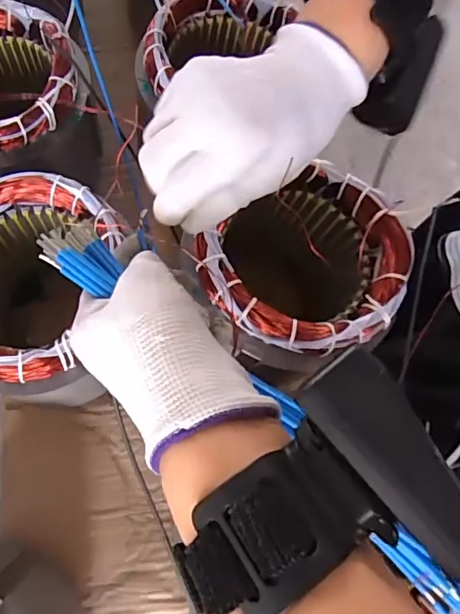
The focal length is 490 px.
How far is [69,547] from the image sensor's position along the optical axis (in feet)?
1.374

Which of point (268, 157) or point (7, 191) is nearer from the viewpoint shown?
point (268, 157)

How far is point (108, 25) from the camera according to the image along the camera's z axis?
0.541m

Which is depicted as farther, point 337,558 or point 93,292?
point 93,292

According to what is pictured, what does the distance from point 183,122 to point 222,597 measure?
0.189 meters

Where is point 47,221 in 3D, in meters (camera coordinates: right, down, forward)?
(-0.139, -0.066, 0.354)

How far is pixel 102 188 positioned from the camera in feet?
1.617

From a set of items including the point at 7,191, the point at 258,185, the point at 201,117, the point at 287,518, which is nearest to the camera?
the point at 287,518

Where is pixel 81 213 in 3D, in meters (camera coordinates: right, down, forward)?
(-0.105, -0.067, 0.330)

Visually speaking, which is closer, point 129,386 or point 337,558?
point 337,558

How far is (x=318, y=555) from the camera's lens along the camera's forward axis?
6.52 inches

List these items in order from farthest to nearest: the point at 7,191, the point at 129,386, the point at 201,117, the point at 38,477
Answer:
the point at 38,477 → the point at 7,191 → the point at 201,117 → the point at 129,386

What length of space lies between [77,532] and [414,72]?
41.1cm

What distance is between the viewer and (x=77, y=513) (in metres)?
0.424

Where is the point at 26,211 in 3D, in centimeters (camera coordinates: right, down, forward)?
(-15.3, -7.2, 34.4)

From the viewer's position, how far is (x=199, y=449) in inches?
7.06

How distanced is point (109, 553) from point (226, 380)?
0.290 m

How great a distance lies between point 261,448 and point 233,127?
0.135 m

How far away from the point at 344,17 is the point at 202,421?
8.37 inches

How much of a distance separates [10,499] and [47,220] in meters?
0.230

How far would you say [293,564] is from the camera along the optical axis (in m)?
0.161

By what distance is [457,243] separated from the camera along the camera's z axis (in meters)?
0.435

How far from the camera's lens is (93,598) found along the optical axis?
41.4 centimetres
